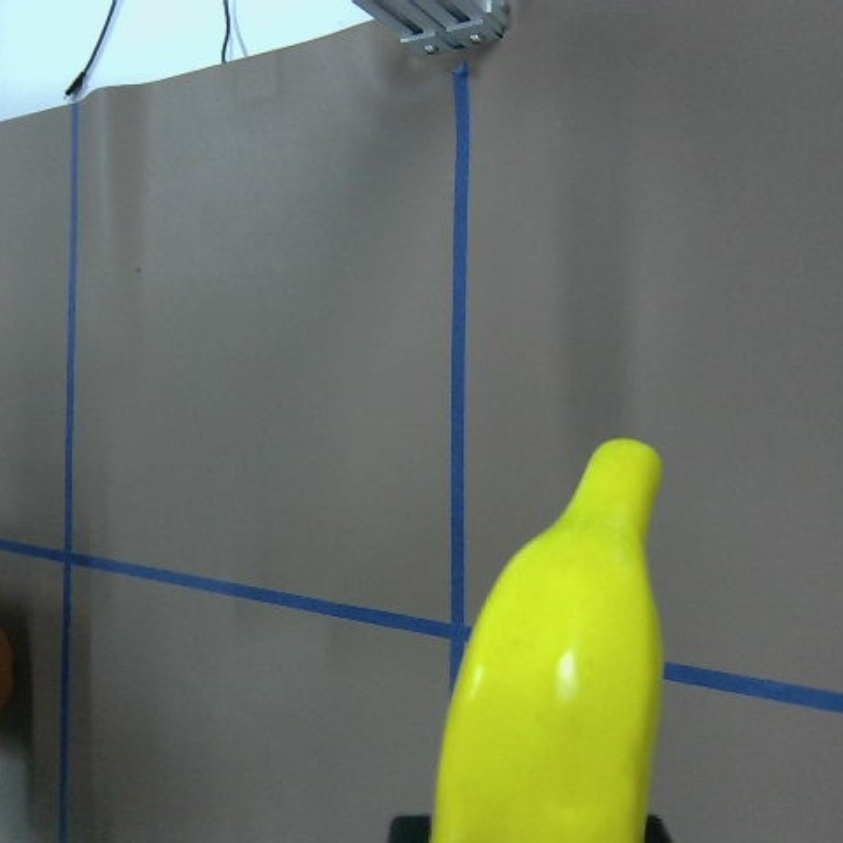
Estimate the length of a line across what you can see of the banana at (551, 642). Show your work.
True size ≈ 2.8 cm
Endpoints: (472, 634), (661, 655)
Apparent size = √((661 − 472)² + (655 − 634)²) = 190 px
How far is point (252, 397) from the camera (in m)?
0.632
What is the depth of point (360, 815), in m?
0.572
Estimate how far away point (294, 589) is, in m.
0.611
